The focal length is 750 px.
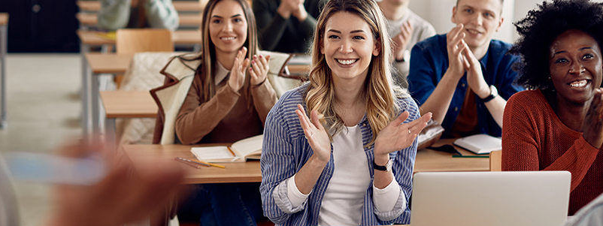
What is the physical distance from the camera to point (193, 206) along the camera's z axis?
2.66m

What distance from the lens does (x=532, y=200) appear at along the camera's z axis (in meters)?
1.49

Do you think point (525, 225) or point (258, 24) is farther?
point (258, 24)

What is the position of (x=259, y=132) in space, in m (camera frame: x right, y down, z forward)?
(-0.17, 0.08, 2.97)

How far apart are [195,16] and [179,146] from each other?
3856mm

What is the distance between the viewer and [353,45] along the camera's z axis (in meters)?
2.20

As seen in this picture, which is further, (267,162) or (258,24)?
(258,24)

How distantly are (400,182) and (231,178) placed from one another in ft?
1.85

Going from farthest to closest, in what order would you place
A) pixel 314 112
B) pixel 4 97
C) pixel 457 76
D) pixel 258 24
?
1. pixel 4 97
2. pixel 258 24
3. pixel 457 76
4. pixel 314 112

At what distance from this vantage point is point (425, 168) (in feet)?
8.48

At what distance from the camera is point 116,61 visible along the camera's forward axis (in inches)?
173

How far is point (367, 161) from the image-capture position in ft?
6.96

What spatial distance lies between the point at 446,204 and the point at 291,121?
0.71m

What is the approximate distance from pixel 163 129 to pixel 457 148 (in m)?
1.13

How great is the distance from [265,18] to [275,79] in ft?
6.04

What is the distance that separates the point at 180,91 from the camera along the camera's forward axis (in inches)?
114

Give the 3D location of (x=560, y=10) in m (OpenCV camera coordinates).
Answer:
(0.72, -0.28, 2.12)

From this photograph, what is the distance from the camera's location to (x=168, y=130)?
2.91m

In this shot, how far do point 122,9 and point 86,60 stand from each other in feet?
3.08

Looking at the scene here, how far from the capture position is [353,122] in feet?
7.13

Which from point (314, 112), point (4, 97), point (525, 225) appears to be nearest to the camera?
point (525, 225)

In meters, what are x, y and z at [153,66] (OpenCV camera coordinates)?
(-0.72, -0.23, 3.65)

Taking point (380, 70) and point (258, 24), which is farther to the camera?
point (258, 24)
